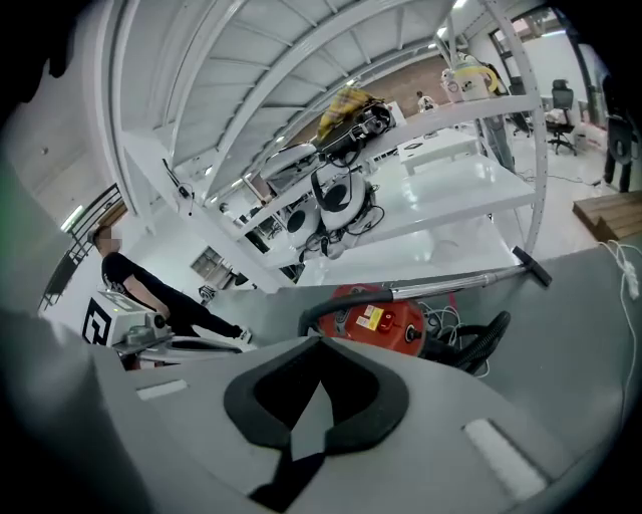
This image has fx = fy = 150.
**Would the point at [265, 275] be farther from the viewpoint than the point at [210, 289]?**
No

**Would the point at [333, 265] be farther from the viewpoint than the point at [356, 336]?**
Yes

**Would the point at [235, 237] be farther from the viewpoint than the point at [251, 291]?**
No

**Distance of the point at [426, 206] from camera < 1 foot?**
No

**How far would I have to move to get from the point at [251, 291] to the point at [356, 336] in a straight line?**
That's roughly 7.0 feet.

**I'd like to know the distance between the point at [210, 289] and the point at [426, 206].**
That's roughly 15.1 feet.

